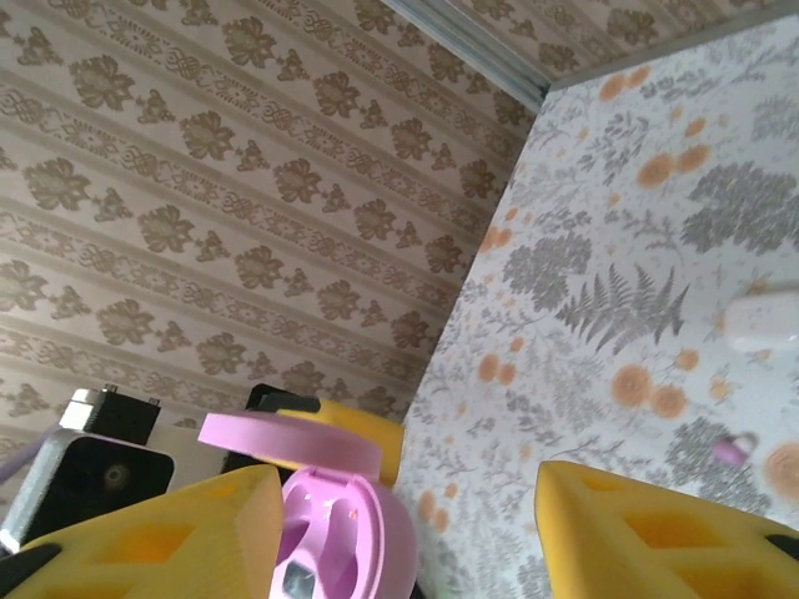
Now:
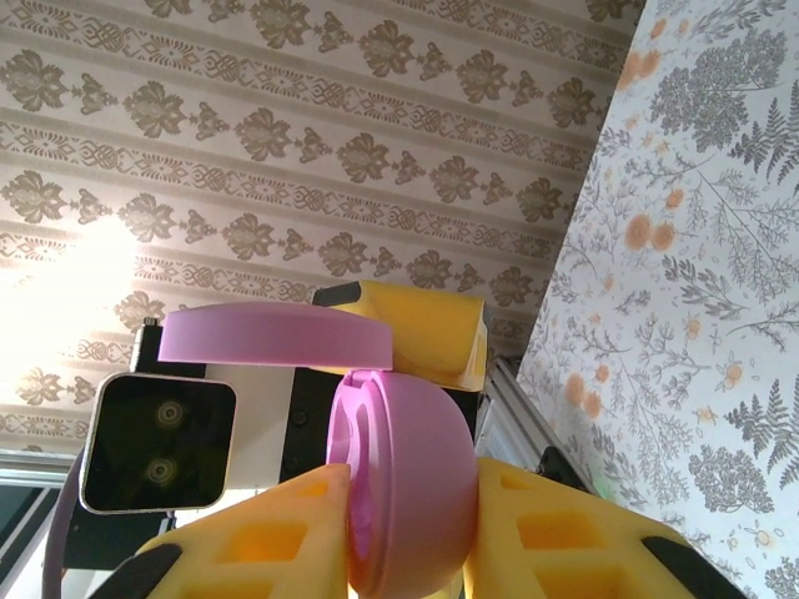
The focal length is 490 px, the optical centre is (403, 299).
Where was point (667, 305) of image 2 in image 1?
[507, 431]
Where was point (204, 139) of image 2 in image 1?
[102, 221]
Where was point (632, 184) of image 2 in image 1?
[486, 327]
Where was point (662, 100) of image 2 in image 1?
[511, 267]
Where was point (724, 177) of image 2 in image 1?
[552, 333]
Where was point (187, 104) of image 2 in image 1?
[94, 186]
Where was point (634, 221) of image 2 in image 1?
[486, 358]
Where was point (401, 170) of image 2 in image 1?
[291, 284]
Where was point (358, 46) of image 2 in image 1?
[273, 173]
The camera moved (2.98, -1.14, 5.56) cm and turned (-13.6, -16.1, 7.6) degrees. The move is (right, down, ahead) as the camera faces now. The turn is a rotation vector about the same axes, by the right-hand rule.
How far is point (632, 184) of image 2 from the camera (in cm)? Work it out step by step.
Match in image 1: (486, 327)
Lens distortion: small
Corrected for the turn = (486, 327) rotated by (13.6, 16.1, -7.6) degrees = (637, 184)
Shift in x = 637 - 632 = 5 px, too small to triangulate
Estimated depth: about 55.9 cm
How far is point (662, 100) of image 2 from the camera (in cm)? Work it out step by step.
Match in image 1: (511, 267)
Lens distortion: small
Corrected for the turn = (511, 267) rotated by (13.6, 16.1, -7.6) degrees = (665, 108)
Shift in y = 108 - 100 = 8 px, too small to triangulate
Estimated depth: about 53.2 cm
